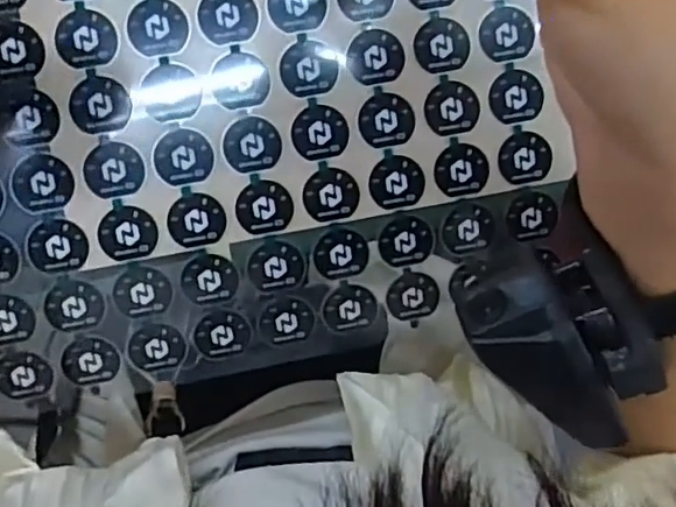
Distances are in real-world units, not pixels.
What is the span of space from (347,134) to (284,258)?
0.060m

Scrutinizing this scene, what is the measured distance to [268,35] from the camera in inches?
10.46

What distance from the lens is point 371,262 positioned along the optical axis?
324 millimetres

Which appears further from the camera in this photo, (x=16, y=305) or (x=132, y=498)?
(x=16, y=305)

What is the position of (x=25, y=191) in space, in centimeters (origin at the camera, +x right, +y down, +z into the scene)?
(-13.0, -2.7, 27.2)

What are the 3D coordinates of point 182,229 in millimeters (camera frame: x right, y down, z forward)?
(-66, -12, 282)

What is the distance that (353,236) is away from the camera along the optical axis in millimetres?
292

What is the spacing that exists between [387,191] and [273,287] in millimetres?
66

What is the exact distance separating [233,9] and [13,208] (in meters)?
0.122

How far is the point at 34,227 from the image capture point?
0.906 ft

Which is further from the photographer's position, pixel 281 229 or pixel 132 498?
pixel 281 229

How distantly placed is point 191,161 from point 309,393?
14.1cm

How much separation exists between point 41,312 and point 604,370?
0.223 m

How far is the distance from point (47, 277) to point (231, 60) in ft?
0.394

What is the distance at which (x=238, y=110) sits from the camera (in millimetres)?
273

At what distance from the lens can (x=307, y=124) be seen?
27.6 cm

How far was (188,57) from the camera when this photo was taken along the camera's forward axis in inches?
10.44

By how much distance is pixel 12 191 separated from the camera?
0.272 metres

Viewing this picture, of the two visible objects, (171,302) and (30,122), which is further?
(171,302)

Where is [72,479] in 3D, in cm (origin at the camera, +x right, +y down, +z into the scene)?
(-10.9, 9.0, 28.9)

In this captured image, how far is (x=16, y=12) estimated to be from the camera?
254 millimetres
